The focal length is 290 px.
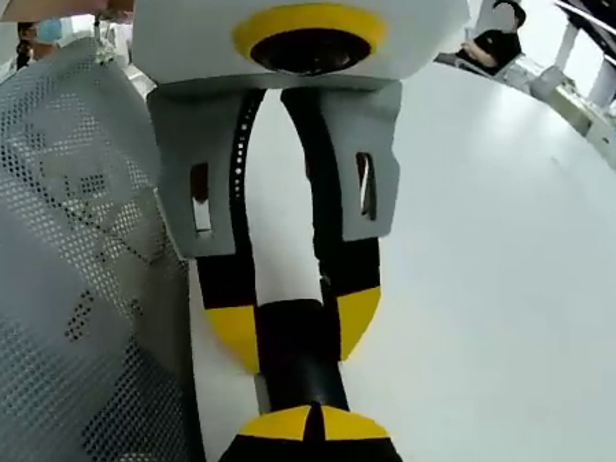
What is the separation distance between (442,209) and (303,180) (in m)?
0.12

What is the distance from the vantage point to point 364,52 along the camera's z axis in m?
0.05

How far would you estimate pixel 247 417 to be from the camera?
0.12m

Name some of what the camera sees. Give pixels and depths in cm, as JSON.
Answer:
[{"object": "black bar", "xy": [295, 337], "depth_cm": 14.2}]

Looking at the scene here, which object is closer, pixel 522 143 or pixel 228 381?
pixel 228 381

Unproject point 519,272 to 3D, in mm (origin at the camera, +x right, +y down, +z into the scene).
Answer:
(185, 30, 203)

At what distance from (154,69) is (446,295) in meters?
0.20

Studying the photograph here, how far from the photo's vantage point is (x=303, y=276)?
183 mm

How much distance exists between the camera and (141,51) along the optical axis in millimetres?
44

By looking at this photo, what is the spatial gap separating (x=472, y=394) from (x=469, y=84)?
72.1 centimetres

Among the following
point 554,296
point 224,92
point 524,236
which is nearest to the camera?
point 224,92

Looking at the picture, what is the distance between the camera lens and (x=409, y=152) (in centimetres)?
29.6

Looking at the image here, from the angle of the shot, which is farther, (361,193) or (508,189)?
(508,189)

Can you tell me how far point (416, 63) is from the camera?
0.07 m

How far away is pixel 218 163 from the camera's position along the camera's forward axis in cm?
9.8

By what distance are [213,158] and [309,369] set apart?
105 millimetres

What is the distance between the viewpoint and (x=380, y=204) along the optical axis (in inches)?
4.47

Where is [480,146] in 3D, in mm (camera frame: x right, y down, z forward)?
(239, -127, 344)
